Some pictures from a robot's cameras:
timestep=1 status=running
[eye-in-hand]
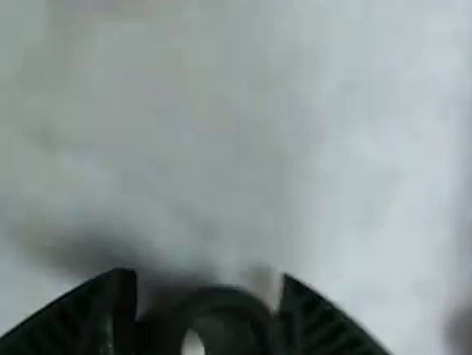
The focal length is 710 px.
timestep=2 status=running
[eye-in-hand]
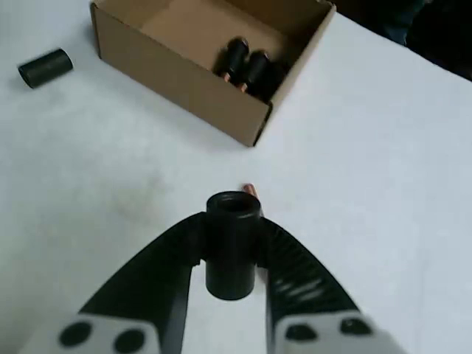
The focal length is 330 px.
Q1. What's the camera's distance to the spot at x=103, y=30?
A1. 26.1 centimetres

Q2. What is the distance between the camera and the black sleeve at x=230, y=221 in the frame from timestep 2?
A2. 11.9 centimetres

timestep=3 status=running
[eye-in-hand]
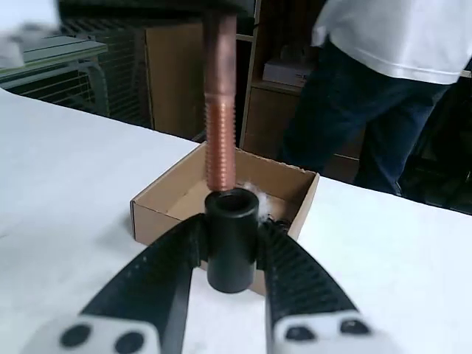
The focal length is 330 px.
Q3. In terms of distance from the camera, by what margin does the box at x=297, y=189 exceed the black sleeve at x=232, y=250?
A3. 28.6 centimetres

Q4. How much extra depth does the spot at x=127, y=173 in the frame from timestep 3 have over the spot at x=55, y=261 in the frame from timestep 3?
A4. 14.2 centimetres

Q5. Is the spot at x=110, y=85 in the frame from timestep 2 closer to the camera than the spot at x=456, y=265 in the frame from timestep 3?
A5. yes

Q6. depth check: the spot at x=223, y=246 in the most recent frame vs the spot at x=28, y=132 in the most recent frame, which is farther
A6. the spot at x=28, y=132 in the most recent frame

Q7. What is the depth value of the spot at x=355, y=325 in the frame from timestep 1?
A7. 11.7 centimetres

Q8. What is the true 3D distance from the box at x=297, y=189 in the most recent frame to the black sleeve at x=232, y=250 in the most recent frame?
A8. 29.5 centimetres

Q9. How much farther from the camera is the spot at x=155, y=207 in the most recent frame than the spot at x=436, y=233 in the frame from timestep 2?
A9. 7.9 centimetres

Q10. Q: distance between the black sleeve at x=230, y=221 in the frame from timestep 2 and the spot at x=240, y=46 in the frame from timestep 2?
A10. 25.3 centimetres

